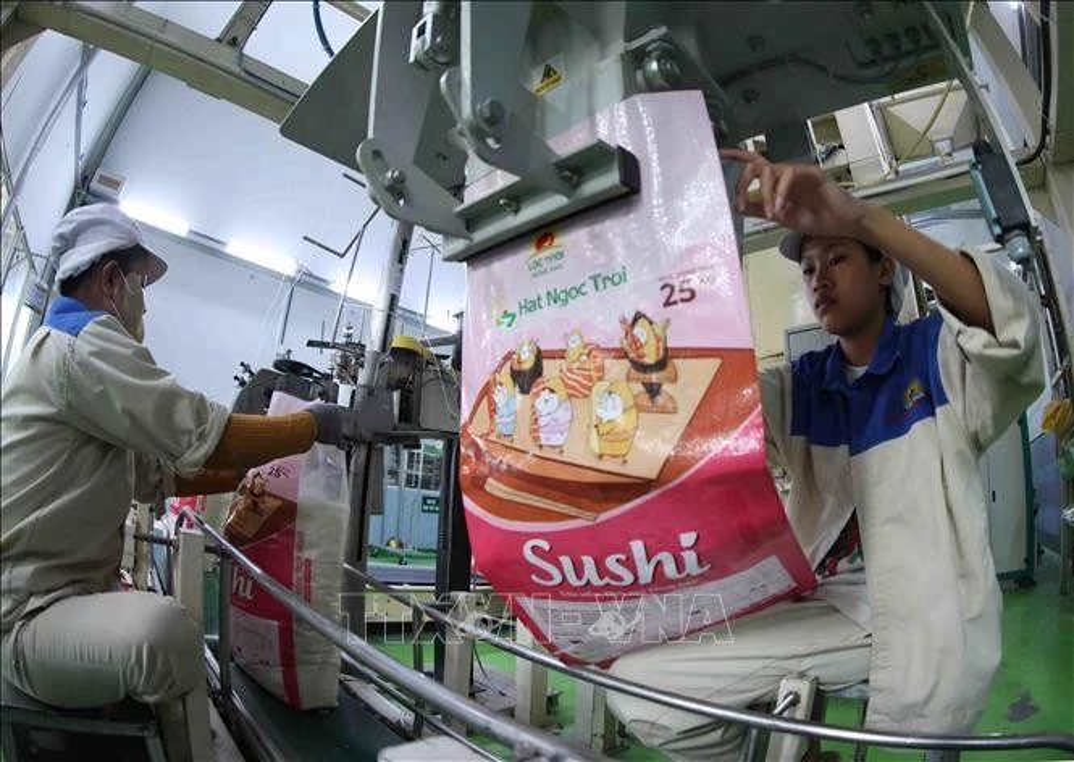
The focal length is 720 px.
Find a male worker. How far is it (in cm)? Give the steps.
Pixel: (871, 480)
Edges: (813, 756), (914, 233)
Size in the image = sqrt((914 - 813)^2 + (756 - 233)^2) = 533 px
Actual size: about 77.8 cm
Distance from the camera = focal length * actual size / size in the image = 720 * 77.8 / 533 = 105.1 cm
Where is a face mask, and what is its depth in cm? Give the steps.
Pixel: (131, 309)
Edges: (131, 273), (134, 339)
Size in the image = sqrt((134 - 131)^2 + (339 - 273)^2) = 66 px
Actual size: about 14.0 cm
Distance from the camera = focal length * actual size / size in the image = 720 * 14.0 / 66 = 152.7 cm
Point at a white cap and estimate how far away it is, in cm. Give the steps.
Pixel: (897, 275)
Edges: (780, 239), (905, 291)
Size in the image = sqrt((905 - 780)^2 + (291 - 239)^2) = 135 px
Actual size: about 23.7 cm
Distance from the camera = focal length * actual size / size in the image = 720 * 23.7 / 135 = 126.4 cm
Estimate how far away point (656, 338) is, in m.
0.893
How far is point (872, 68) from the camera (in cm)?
105.9
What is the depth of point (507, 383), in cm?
102.3
